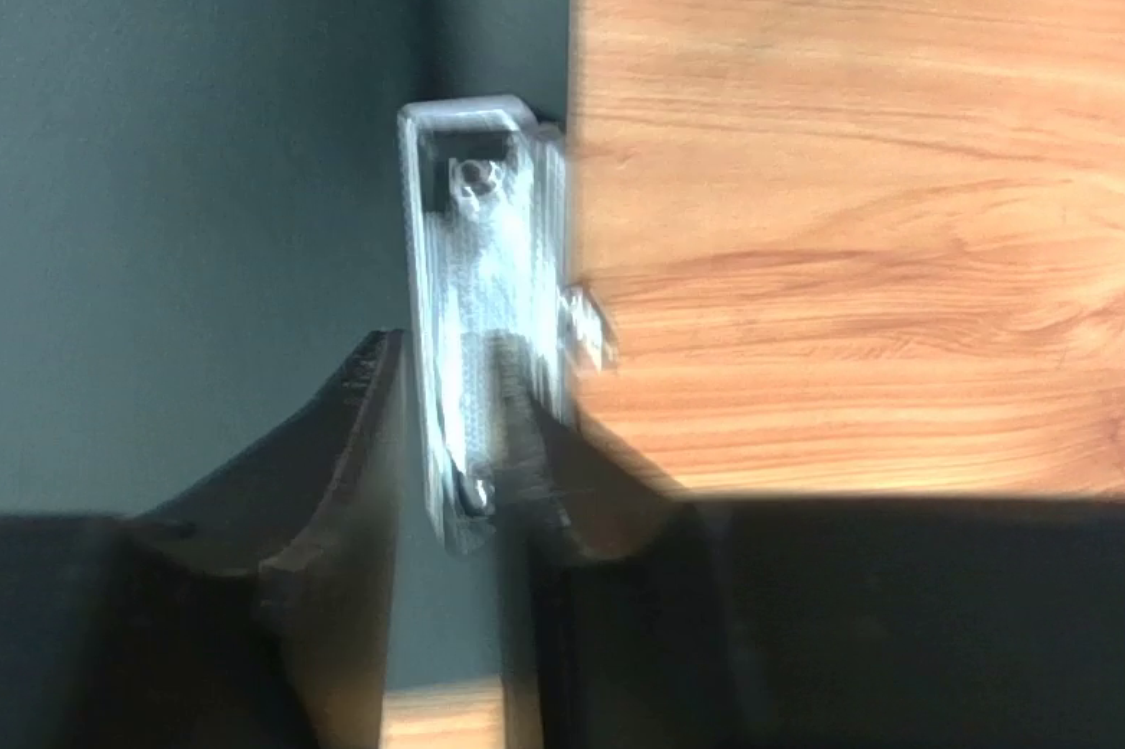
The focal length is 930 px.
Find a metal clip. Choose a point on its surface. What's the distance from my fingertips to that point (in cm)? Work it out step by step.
Where the fingertips would meet: pixel (440, 354), depth ≈ 14.9 cm
Metal clip: pixel (478, 151), depth ≈ 16.7 cm
Ahead = object depth - fingertip depth = 16.7 - 14.9 = 1.8 cm
Right of the fingertips ≈ 0.7 cm
Down from the fingertips ≈ -3.4 cm
Straight-line distance = √(ahead² + right² + down²) = √(1.8² + 0.7² + (-3.4)²) = 3.9 cm
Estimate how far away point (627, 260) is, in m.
0.19
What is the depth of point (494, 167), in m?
0.17
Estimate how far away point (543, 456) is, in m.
0.09
